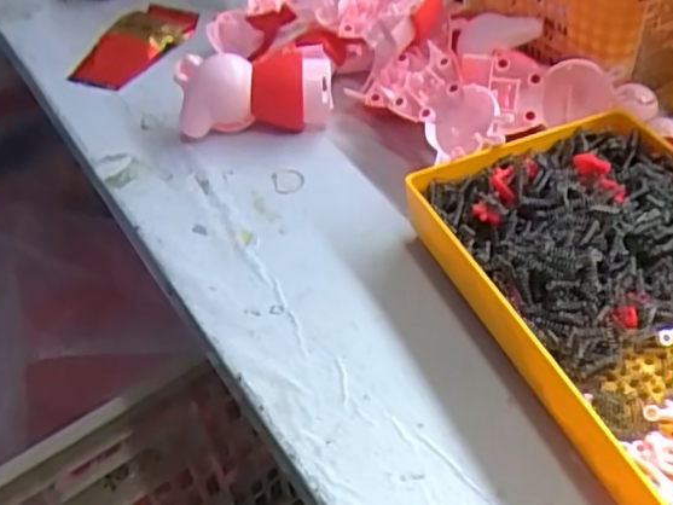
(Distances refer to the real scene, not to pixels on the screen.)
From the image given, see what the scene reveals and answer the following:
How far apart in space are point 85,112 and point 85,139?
0.139 ft

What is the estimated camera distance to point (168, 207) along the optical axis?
1.541 ft

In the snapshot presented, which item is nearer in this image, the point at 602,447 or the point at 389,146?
the point at 602,447

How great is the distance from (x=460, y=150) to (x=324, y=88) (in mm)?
133

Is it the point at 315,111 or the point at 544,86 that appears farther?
the point at 315,111

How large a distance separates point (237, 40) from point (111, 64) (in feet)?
0.340

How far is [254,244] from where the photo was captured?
432 mm

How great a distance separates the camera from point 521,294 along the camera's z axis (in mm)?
337

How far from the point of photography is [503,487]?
305mm

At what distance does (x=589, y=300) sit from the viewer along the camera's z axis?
32.8 centimetres

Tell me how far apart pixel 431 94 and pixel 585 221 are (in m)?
0.154

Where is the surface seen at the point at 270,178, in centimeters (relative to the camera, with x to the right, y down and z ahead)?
(-4.4, -4.9, 48.4)

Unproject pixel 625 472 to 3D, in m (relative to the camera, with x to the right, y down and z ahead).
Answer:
(0.109, 0.083, 0.267)

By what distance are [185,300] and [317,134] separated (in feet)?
0.558

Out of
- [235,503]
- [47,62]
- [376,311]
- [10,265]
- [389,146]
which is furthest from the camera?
[235,503]

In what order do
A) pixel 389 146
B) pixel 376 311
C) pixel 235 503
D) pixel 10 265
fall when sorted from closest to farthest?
pixel 376 311 → pixel 389 146 → pixel 10 265 → pixel 235 503

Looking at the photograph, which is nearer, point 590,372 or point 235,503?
point 590,372

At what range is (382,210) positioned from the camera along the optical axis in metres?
0.448

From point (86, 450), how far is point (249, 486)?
35.8cm

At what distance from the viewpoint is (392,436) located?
1.075 feet

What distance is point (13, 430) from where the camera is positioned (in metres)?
0.794

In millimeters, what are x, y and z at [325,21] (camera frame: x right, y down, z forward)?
(-8, -171, 538)

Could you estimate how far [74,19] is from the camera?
2.289 feet
